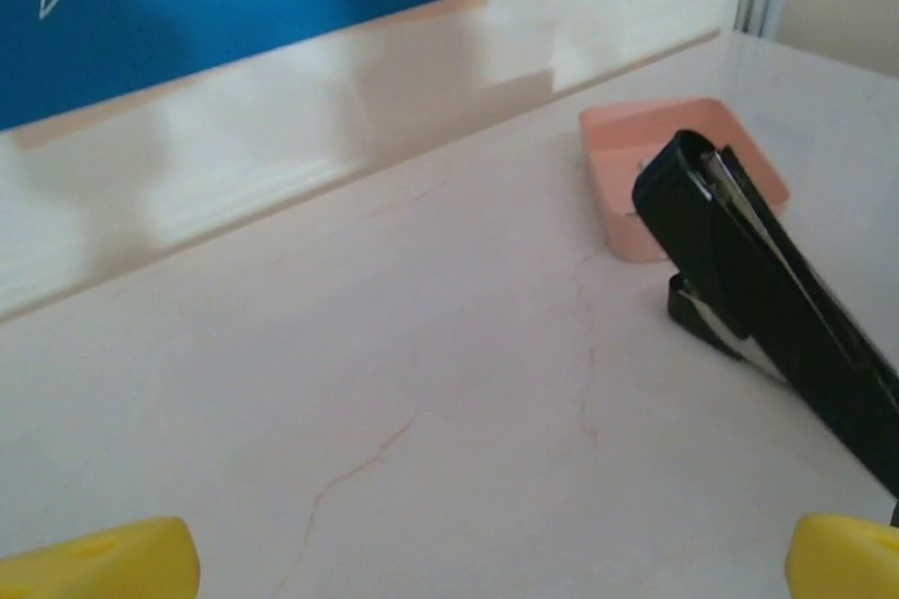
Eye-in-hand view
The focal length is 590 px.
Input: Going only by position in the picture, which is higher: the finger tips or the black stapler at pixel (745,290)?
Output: The black stapler at pixel (745,290) is higher in the picture.
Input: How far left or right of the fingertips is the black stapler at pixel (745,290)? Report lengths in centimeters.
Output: Something like 8.1 cm to the right.
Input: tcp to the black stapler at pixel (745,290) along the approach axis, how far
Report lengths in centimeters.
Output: The black stapler at pixel (745,290): 10.4 cm.
